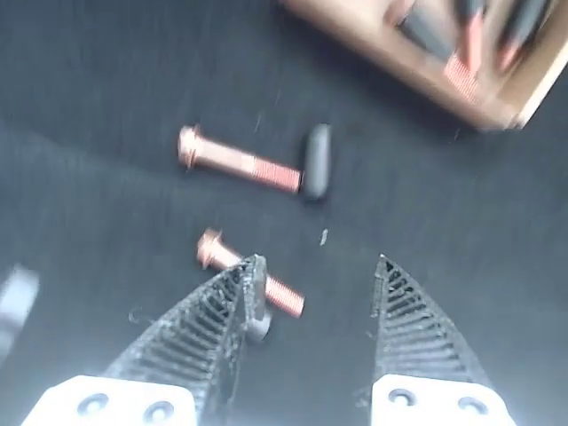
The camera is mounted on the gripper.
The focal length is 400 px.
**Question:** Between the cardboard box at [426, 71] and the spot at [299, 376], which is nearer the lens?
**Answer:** the cardboard box at [426, 71]

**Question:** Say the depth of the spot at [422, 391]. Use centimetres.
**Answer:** 7.8 centimetres

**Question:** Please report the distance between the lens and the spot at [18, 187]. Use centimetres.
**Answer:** 26.1 centimetres

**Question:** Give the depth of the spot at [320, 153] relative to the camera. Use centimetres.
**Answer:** 24.2 centimetres

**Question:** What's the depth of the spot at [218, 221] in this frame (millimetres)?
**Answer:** 254 millimetres

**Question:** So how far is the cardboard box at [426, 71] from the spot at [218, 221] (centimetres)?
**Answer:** 14.8 centimetres

